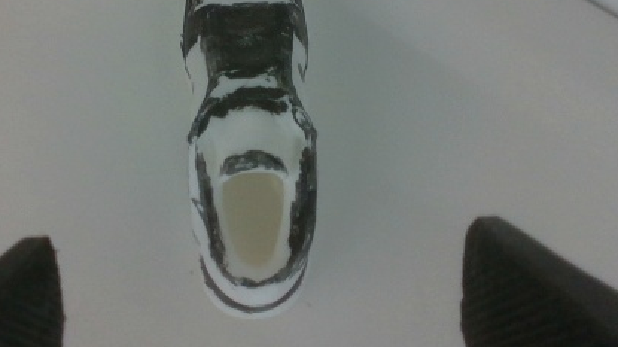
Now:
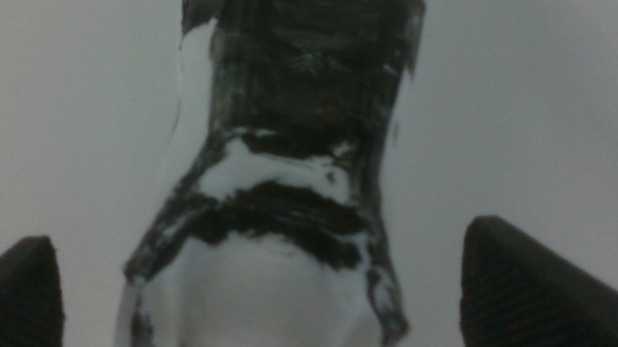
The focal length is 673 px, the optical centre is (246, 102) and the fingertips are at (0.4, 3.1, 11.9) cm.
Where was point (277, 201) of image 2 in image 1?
[246, 93]
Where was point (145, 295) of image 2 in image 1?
[198, 144]
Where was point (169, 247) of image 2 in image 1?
[203, 120]
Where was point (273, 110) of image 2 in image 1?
[235, 62]
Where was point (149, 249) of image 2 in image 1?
[196, 122]
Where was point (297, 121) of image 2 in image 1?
[247, 64]
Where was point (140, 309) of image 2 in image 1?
[198, 151]
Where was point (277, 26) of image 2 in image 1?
[229, 29]
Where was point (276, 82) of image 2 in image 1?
[234, 51]
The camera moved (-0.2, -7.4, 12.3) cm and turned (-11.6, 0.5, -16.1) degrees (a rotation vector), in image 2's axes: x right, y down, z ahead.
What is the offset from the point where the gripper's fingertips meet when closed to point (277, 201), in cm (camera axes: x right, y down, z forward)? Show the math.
Same point in image 1: (246, 93)
Lens distortion: small
Corrected for the turn = (246, 93) rotated by (11.6, -0.5, 16.1) degrees = (262, -44)
Shift in y = -44 - 201 = -245 px
Pixels from centre = -44 - 102 = -146 px
Depth = (focal length * move down - pixels from centre * move ahead) / shift = (673 * (-7.4) - (-146) * 12.3) / (-245) = (-4980.2 - (-1795.8)) / (-245) = -3184.4 / (-245) = 13.0 cm
Right of the camera = (x - centre x) * depth / focal length = (277 - 246) * 13.0 / 673 = 0.6 cm
Down from the camera = (y - centre y) * depth / focal length = (201 - 102) * 13.0 / 673 = 1.9 cm
From the fingertips = (right, down, depth) - fingertips = (0.6, 1.9, 13.0) - (0.4, 3.1, 11.9) = (0.2, -1.2, 1.1) cm
Would closing now pinch that exact spot? maybe
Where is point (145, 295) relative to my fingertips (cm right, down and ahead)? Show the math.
Same point in image 1: (198, 144)
Lens distortion: small
Corrected for the turn = (198, 144) rotated by (11.6, -0.5, 16.1) degrees = (201, -7)
Shift in y = -7 - 295 = -302 px
Pixels from centre = -7 - 102 = -109 px
Depth = (focal length * move down - pixels from centre * move ahead) / shift = (673 * (-7.4) - (-109) * 12.3) / (-302) = (-4980.2 - (-1340.7)) / (-302) = -3639.5 / (-302) = 12.1 cm
Right of the camera = (x - centre x) * depth / focal length = (145 - 246) * 12.1 / 673 = -1.8 cm
Down from the camera = (y - centre y) * depth / focal length = (295 - 102) * 12.1 / 673 = 3.5 cm
From the fingertips = (right, down, depth) - fingertips = (-1.8, 3.5, 12.1) - (0.4, 3.1, 11.9) = (-2.2, 0.4, 0.2) cm
Would closing now pinch that exact spot? maybe
